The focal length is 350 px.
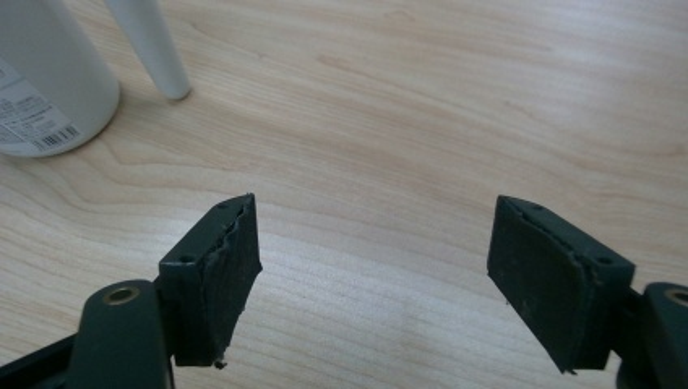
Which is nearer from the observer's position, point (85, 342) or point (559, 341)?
point (85, 342)

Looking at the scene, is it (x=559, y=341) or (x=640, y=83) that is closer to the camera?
(x=559, y=341)

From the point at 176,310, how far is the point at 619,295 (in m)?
0.084

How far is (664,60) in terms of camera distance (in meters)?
0.227

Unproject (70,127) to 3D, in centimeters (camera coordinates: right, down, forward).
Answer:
(-13.4, -3.4, 17.2)

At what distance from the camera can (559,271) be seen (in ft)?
0.240

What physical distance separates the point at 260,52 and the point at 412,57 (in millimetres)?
96

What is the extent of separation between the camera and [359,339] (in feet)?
0.479

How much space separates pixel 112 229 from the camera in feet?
0.544

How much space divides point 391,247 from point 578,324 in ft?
0.325

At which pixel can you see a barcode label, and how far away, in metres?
(28, 115), 0.157 metres

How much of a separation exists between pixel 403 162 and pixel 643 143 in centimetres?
13.8

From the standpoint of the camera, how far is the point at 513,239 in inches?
3.53

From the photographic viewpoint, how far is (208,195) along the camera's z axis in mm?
175

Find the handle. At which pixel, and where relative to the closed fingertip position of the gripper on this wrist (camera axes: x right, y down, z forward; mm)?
(153, 49), offset (-100, -79, 57)

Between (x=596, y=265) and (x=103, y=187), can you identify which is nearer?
(x=596, y=265)

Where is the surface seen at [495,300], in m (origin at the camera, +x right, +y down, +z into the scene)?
(0.067, 0.046, 0.154)

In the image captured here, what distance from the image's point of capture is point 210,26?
232 millimetres

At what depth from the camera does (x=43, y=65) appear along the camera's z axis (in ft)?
0.487
